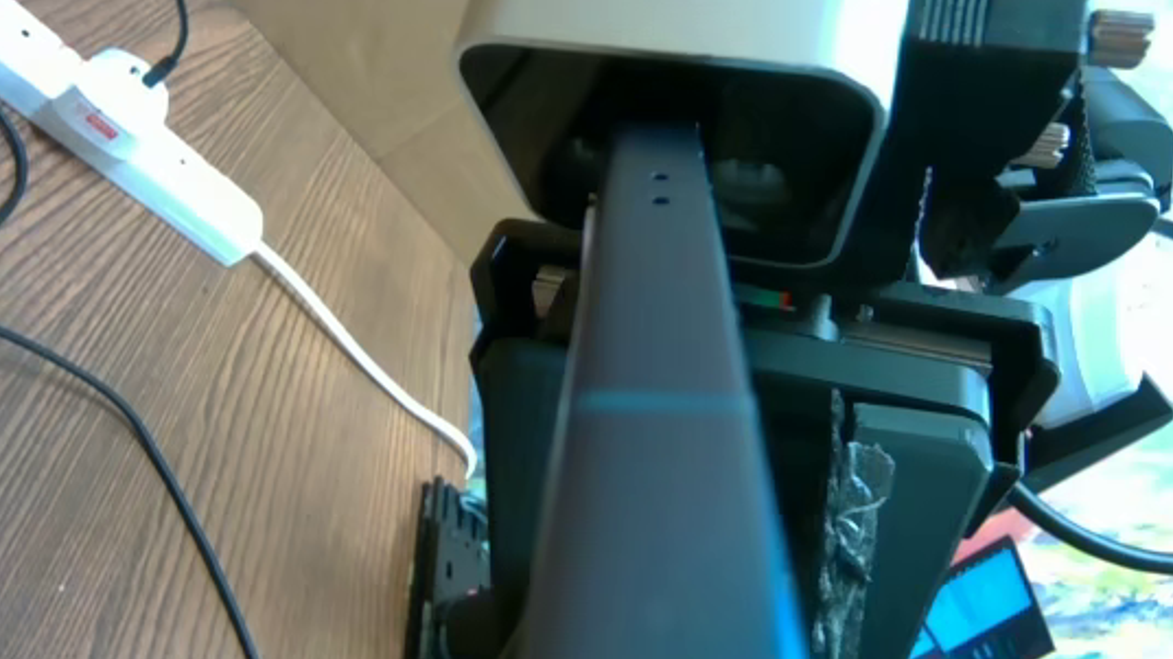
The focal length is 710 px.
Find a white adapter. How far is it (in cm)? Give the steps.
Pixel: (82, 97)
Endpoints: (83, 158), (141, 80)
Apparent size = √((141 - 83)² + (158 - 80)²) = 97 px
Physical size ≈ 6.2 cm
Distance from the camera = focal length × physical size / apparent size = 710 × 6.2 / 97 = 45.4 cm
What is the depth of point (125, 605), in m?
0.35
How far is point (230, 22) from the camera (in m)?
0.70
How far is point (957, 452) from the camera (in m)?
0.10
